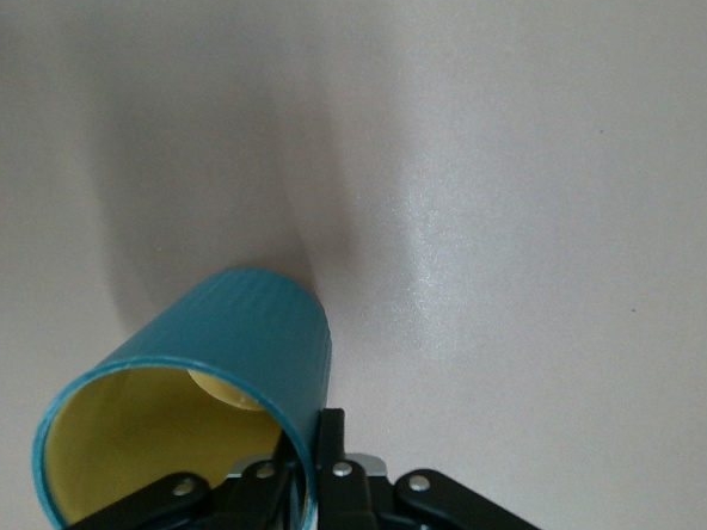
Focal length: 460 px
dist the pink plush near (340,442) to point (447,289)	Not visible.
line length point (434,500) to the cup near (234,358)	60 millimeters.
